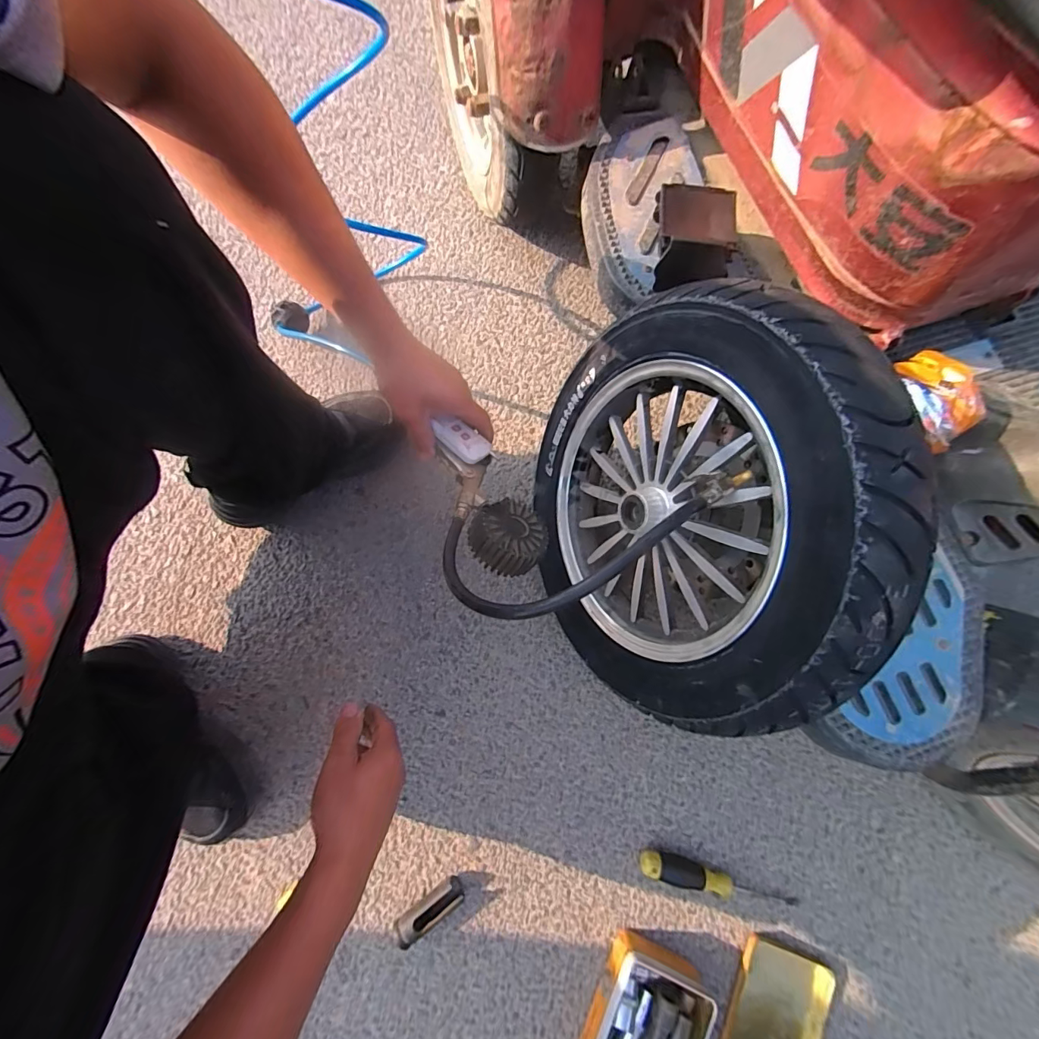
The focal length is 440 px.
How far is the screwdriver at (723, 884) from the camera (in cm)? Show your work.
Opposite edges: (638, 854), (794, 905)
Real size across the view ~ 19.0 cm
Apparent size = sqrt((794 - 638)**2 + (905 - 854)**2) = 164 px
Depth = focal length * real size / apparent size = 440 * 19.0 / 164 = 51.0 cm
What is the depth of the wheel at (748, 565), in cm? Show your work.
Opposite edges: (734, 280), (734, 738)
Real size across the view ~ 42.3 cm
Apparent size = 738 - 280 = 458 px
Depth = focal length * real size / apparent size = 440 * 42.3 / 458 = 40.6 cm
